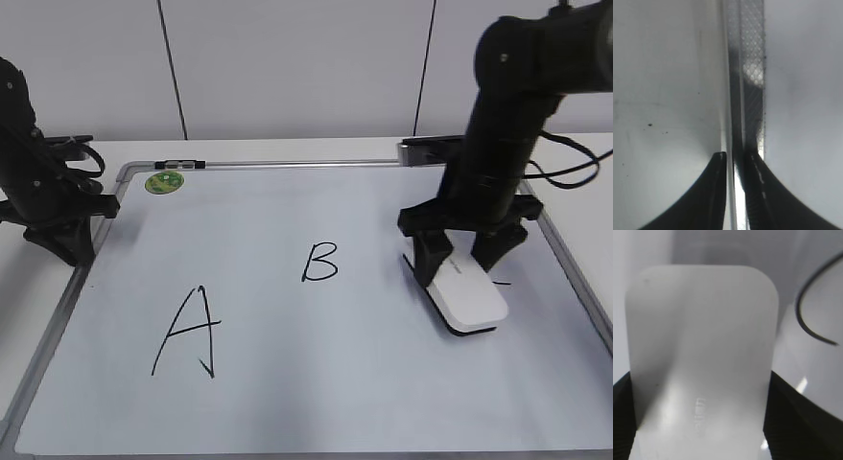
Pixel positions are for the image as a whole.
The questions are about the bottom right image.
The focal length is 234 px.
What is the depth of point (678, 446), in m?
0.11
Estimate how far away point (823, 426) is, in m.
0.07
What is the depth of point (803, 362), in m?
0.18
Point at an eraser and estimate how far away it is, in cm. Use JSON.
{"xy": [700, 340], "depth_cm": 9.5}
